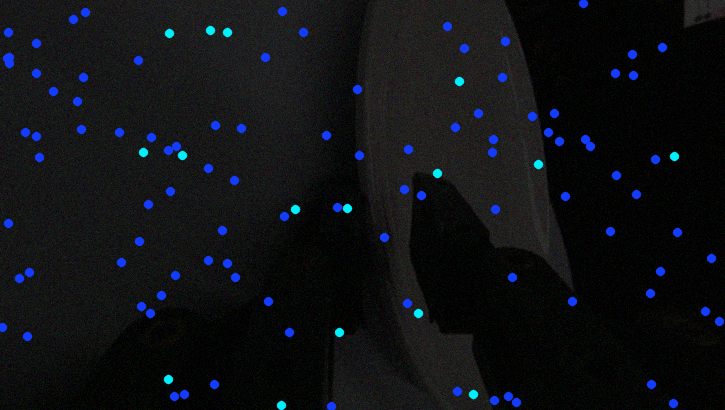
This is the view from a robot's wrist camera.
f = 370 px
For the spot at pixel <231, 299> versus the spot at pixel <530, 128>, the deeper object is the spot at pixel <530, 128>.
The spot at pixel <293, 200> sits 9.0 cm from the camera.
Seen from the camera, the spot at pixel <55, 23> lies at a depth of 5.5 cm.
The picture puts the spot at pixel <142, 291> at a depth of 6.2 cm.
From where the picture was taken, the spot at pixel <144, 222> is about 6.3 cm away.
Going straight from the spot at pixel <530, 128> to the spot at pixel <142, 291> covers 20.7 cm.
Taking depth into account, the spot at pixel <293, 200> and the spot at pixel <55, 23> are 5.2 cm apart.
